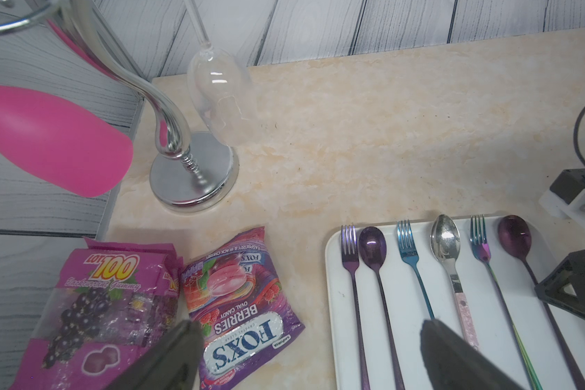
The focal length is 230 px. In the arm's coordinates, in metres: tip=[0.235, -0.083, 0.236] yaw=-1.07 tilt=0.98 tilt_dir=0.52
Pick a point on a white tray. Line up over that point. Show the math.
White tray: pixel (407, 306)
Where the gripper would land: (306, 330)
Offset right in the picture: about 0.129 m
Offset up in the picture: about 0.025 m
Picture right, in the arm's axes = (cos(yaw), sin(yaw)) = (cos(-1.07), sin(-1.07)) = (0.480, -0.877)
Picture up, in the arm's axes = (-sin(yaw), cos(yaw)) = (0.877, 0.480)
Move = offset right * picture right + offset up * picture up = 0.129 * (0.480, -0.877) + 0.025 * (0.877, 0.480) = (0.084, -0.101) m
Target = tip + move = (0.235, -0.083) + (0.084, -0.101) = (0.319, -0.184) m
Length of the move = sqrt(0.084^2 + (-0.101)^2) = 0.131 m
Lined up to begin with (within 0.02 m)? 0.131 >= 0.02, so no
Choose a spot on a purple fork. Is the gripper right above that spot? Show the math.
Purple fork: pixel (349, 238)
Where the gripper would land: (306, 330)
Offset right in the picture: about 0.062 m
Offset up in the picture: about 0.105 m
Picture right, in the arm's axes = (cos(yaw), sin(yaw)) = (cos(-1.07), sin(-1.07)) = (0.480, -0.877)
Picture up, in the arm's axes = (-sin(yaw), cos(yaw)) = (0.877, 0.480)
Move = offset right * picture right + offset up * picture up = 0.062 * (0.480, -0.877) + 0.105 * (0.877, 0.480) = (0.122, -0.004) m
Target = tip + move = (0.235, -0.083) + (0.122, -0.004) = (0.357, -0.087) m
Length of the move = sqrt(0.122^2 + (-0.004)^2) = 0.122 m
Lined up (within 0.02 m)? 0.122 >= 0.02, so no
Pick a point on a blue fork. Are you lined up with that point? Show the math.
Blue fork: pixel (404, 234)
Where the gripper would land: (306, 330)
Offset right in the picture: about 0.140 m
Offset up in the picture: about 0.110 m
Picture right, in the arm's axes = (cos(yaw), sin(yaw)) = (cos(-1.07), sin(-1.07)) = (0.480, -0.877)
Picture up, in the arm's axes = (-sin(yaw), cos(yaw)) = (0.877, 0.480)
Move = offset right * picture right + offset up * picture up = 0.140 * (0.480, -0.877) + 0.110 * (0.877, 0.480) = (0.164, -0.070) m
Target = tip + move = (0.235, -0.083) + (0.164, -0.070) = (0.399, -0.153) m
Length of the move = sqrt(0.164^2 + (-0.070)^2) = 0.178 m
Lined up (within 0.02 m)? 0.178 >= 0.02, so no
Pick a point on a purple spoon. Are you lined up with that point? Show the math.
Purple spoon: pixel (513, 227)
Where the gripper would land: (306, 330)
Offset right in the picture: about 0.289 m
Offset up in the picture: about 0.117 m
Picture right, in the arm's axes = (cos(yaw), sin(yaw)) = (cos(-1.07), sin(-1.07)) = (0.480, -0.877)
Picture up, in the arm's axes = (-sin(yaw), cos(yaw)) = (0.877, 0.480)
Move = offset right * picture right + offset up * picture up = 0.289 * (0.480, -0.877) + 0.117 * (0.877, 0.480) = (0.241, -0.197) m
Target = tip + move = (0.235, -0.083) + (0.241, -0.197) = (0.476, -0.280) m
Length of the move = sqrt(0.241^2 + (-0.197)^2) = 0.311 m
Lined up (within 0.02 m)? 0.311 >= 0.02, so no
